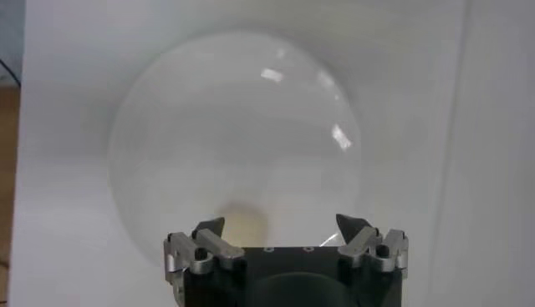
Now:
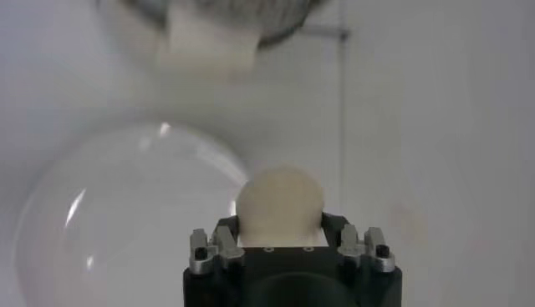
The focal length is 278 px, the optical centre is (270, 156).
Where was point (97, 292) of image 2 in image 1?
[183, 217]
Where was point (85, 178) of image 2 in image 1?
[181, 90]
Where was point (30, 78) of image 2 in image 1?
out of view
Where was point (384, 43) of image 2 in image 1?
out of view
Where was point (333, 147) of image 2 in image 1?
[447, 98]
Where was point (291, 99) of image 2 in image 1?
[407, 32]
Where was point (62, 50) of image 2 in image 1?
out of view
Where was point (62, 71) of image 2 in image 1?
out of view
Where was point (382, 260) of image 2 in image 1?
on the gripper
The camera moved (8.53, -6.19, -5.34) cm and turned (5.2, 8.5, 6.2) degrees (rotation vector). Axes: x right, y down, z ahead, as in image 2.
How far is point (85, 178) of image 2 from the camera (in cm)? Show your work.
In image 1: (181, 90)
Lens distortion: small
Corrected for the turn = (181, 90) rotated by (-5.2, -8.5, -6.2) degrees = (129, 126)
Shift in y = 126 - 178 = -52 px
Pixels from centre = 126 - 156 = -30 px
Depth = (focal length * move down - pixels from centre * move ahead) / shift = (278 * (-6.19) - (-30) * (-5.34)) / (-52) = (-1720.82 - 160.2) / (-52) = -1881.02 / (-52) = 36.2 cm
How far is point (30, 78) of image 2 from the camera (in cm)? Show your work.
In image 1: out of view, so can't triangulate
Estimated depth ~ 34.1 cm
